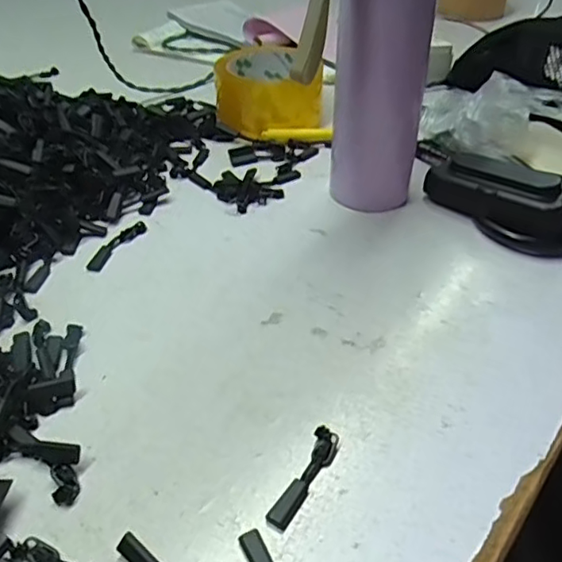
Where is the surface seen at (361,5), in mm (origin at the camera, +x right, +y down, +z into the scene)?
(51, -174, 367)

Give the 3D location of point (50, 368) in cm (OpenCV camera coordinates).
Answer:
(-12.8, 4.9, 32.3)

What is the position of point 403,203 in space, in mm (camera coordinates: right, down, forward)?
(98, -62, 464)

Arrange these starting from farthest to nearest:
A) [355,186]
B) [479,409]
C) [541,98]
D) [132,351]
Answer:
[541,98] → [355,186] → [132,351] → [479,409]

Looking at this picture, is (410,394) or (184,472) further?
(410,394)

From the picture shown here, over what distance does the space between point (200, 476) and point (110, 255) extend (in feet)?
0.632

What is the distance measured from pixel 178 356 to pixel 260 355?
0.048m

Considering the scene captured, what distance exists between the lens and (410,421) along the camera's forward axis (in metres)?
0.305

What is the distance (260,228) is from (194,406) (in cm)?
17.0

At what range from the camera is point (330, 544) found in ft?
0.836

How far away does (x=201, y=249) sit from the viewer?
0.424m

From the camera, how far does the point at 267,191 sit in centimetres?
47.5

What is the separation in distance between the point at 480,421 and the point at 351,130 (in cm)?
23.7

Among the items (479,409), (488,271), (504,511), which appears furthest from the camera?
(488,271)

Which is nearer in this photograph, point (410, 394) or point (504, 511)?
point (504, 511)

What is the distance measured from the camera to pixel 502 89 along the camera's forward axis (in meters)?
0.475

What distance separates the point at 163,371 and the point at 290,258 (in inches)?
5.03

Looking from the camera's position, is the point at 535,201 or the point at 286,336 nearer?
the point at 286,336

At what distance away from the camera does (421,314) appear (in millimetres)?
365

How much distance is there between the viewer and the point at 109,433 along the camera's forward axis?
0.986ft

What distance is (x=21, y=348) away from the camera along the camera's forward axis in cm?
33.7

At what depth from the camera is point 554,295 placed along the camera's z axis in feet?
1.261

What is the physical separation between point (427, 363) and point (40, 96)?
1.171ft
